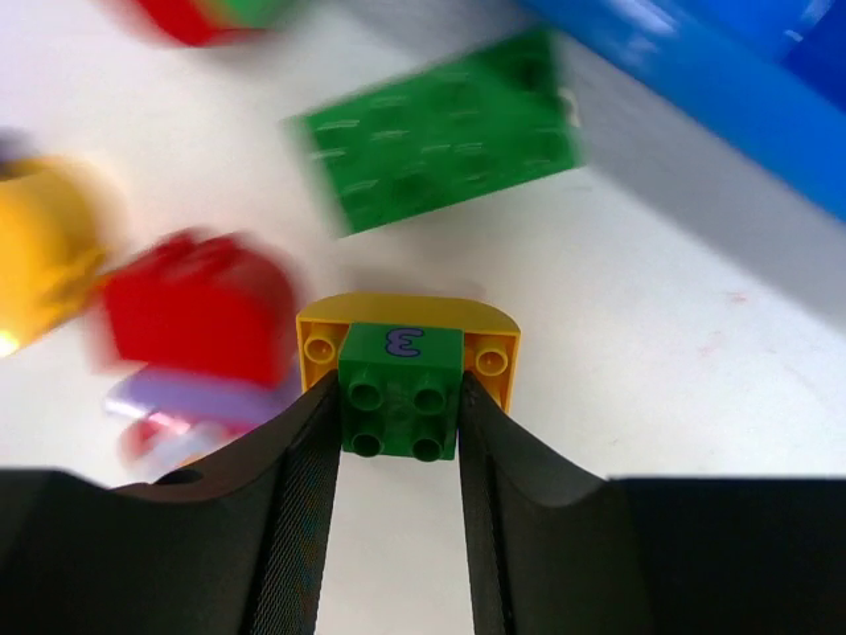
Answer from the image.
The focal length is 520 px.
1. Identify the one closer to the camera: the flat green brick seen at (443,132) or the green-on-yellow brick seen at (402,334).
The flat green brick
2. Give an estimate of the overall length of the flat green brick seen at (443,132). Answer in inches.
2.3 inches
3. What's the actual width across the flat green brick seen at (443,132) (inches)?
1.2 inches
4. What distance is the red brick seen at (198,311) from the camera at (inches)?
6.3 inches
